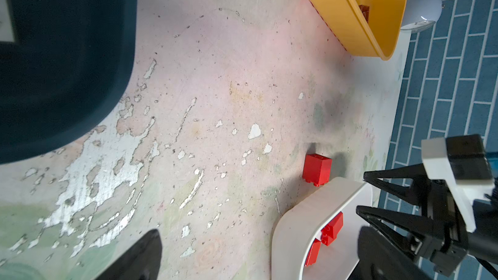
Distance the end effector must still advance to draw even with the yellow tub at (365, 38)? About 0.262m along the axis.
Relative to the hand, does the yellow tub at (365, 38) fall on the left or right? Should be right.
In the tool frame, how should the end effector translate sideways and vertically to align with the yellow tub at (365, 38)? Shift 0.160m right and 0.042m up.
